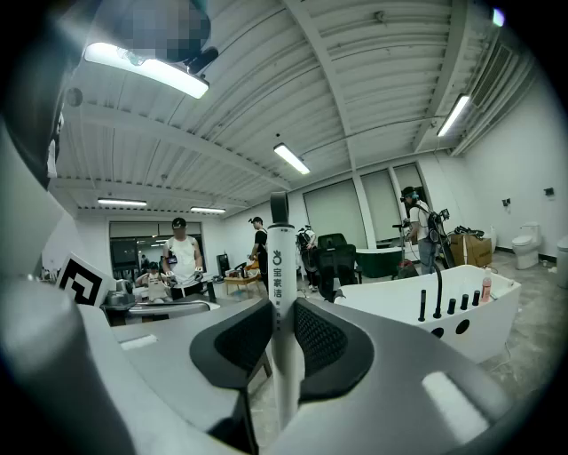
Question: Say whether the spot at pixel <241, 203> is located less than 6 meters from the camera that shot this.
Answer: yes

Question: Tell me how far into the scene the spot at pixel <405, 216> sits, measured from the camera. In m, please. Number only.
Answer: 2.56

Question: the depth at the spot at pixel <264, 158>, in m? Number only.
Answer: 2.45

Question: Which one is more distant from the lens: the spot at pixel <248, 155> or the spot at pixel <313, 178>?
Answer: spot at pixel <313, 178>

Question: ok so the spot at pixel <214, 195> and the spot at pixel <338, 263>, which one is further away from the camera in this shot
Answer: spot at pixel <214, 195>

Question: what is distance between the spot at pixel <264, 158> and the spot at pixel <248, 155>
In m, please. Number only.
Answer: 0.35

